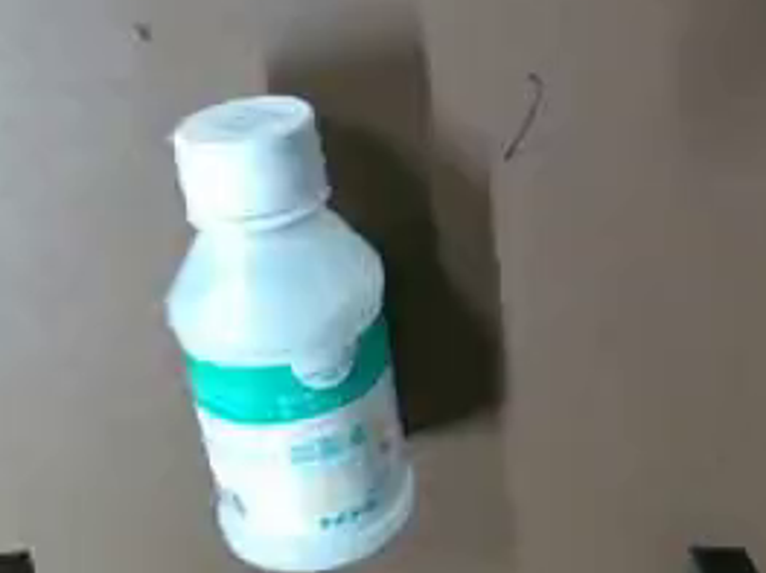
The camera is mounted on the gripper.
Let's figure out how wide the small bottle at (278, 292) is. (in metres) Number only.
0.041

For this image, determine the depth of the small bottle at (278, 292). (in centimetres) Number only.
22.6

